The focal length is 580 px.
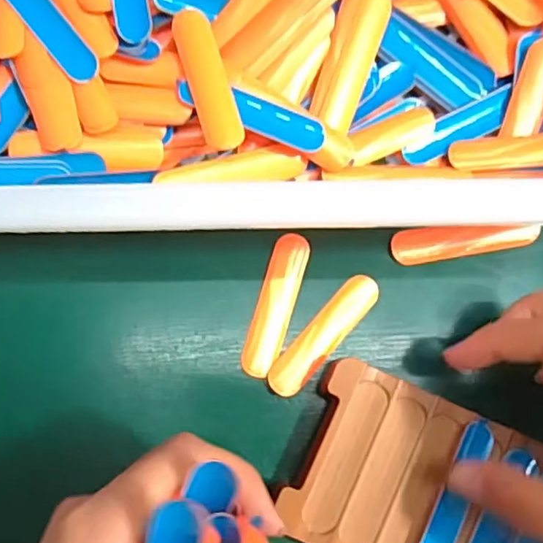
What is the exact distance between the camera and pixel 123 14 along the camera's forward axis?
248 mm

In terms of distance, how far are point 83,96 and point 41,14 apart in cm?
4.0

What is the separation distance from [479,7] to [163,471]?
0.241 metres

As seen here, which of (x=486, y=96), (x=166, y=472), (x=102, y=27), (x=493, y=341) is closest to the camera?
(x=166, y=472)

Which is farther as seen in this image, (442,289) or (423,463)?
(442,289)

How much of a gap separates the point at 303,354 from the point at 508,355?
0.078 metres

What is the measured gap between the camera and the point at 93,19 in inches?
9.72

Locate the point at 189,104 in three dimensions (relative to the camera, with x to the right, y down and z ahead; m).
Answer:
(-0.035, -0.068, 0.245)

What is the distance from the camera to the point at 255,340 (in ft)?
0.827

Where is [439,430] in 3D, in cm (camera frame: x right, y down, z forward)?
(6.7, 6.5, 23.9)

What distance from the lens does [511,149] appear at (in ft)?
0.870

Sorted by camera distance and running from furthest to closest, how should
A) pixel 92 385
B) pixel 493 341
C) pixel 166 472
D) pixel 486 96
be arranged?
pixel 92 385 > pixel 486 96 > pixel 493 341 > pixel 166 472

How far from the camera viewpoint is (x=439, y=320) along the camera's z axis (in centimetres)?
26.7

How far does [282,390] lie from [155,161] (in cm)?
11.0

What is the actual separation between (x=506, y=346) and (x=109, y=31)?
7.86 inches

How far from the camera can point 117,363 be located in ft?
1.095

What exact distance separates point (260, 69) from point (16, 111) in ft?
0.342

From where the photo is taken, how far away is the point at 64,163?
0.238m

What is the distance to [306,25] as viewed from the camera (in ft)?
0.829

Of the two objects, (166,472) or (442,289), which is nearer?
(166,472)

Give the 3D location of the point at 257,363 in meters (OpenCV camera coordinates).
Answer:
(-0.007, 0.040, 0.250)

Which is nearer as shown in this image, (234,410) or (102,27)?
(102,27)

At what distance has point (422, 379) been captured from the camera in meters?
0.280
